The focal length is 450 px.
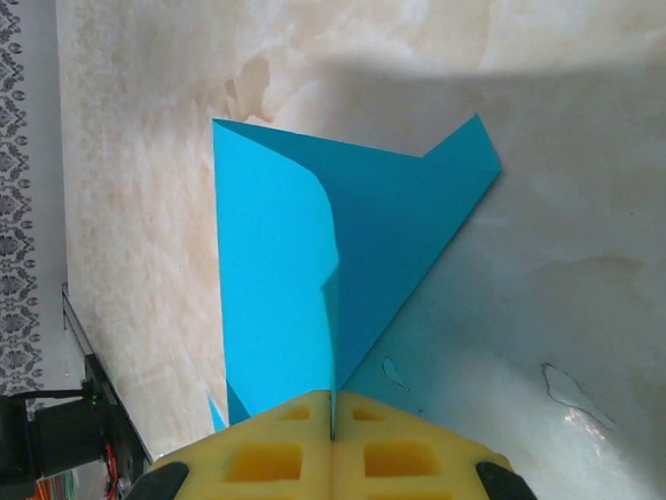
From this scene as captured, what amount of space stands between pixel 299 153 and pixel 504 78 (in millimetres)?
49

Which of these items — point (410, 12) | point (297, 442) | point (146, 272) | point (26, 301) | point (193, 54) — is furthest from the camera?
point (26, 301)

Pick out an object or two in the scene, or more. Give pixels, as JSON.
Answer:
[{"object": "plane", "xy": [305, 263]}]

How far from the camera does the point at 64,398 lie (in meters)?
0.48

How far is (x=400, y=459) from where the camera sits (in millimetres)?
72

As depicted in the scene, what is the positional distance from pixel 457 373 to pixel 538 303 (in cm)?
3.0

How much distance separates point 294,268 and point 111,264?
358 mm

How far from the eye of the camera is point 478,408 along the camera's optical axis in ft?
0.37

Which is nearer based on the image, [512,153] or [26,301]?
[512,153]

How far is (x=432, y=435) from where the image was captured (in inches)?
2.83

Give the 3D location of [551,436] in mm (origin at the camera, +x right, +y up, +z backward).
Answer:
(48, -41, -99)

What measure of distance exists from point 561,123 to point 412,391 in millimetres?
81

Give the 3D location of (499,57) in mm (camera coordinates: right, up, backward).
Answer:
(37, 43, -101)

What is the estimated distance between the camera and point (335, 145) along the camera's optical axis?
10.7 cm

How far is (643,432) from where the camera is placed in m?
0.09

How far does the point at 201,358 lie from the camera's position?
0.26 meters

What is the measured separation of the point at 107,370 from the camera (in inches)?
18.68

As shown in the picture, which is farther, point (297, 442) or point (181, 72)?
point (181, 72)
